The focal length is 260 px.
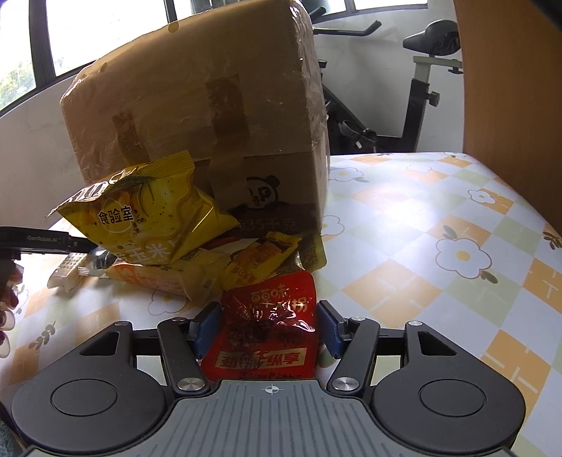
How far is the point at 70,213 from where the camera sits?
15.1cm

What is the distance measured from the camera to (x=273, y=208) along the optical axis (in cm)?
23.4

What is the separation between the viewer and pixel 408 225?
235 millimetres

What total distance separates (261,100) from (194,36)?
7.7 centimetres

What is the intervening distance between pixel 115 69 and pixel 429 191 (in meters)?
0.37

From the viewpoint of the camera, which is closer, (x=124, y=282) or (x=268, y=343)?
(x=268, y=343)

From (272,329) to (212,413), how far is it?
0.08 metres

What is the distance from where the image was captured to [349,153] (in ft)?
2.75

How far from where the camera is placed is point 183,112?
7.55 inches

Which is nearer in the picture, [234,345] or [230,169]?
[234,345]

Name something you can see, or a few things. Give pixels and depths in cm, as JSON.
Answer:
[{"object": "yellow snack bag", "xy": [148, 214], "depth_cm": 15.1}, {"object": "cardboard box", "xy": [197, 116], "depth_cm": 19.3}, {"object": "red snack packet", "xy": [270, 330], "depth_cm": 12.3}]

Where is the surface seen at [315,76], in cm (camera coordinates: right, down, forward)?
(4.6, -16.8, 21.9)

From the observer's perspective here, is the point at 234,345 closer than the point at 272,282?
Yes

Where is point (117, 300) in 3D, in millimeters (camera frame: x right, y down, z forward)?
(-147, 51, 222)

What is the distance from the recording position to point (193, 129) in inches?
7.88

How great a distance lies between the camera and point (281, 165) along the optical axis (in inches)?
8.20

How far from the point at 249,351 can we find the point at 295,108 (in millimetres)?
167

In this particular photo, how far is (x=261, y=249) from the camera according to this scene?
0.21m
